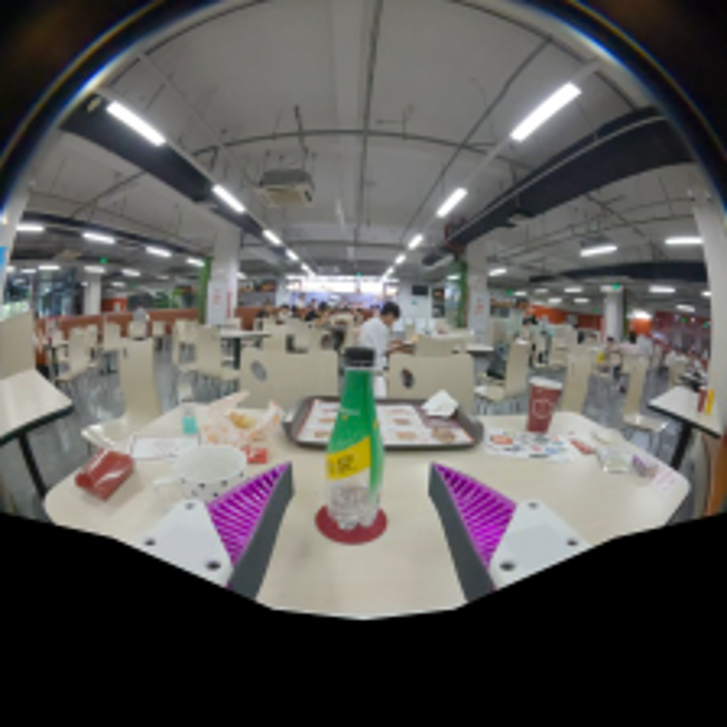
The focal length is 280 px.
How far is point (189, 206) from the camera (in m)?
4.356
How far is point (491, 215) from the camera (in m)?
4.203
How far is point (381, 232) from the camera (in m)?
6.457
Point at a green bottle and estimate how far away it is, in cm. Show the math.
Position in the image: (352, 462)
Edges: (332, 438), (381, 438)
Size in the image = 381 - 332 = 49 px
Physical size ≈ 4.7 cm
Distance from the camera = focal length · physical size / size in the image = 280 · 4.7 / 49 = 26.9 cm
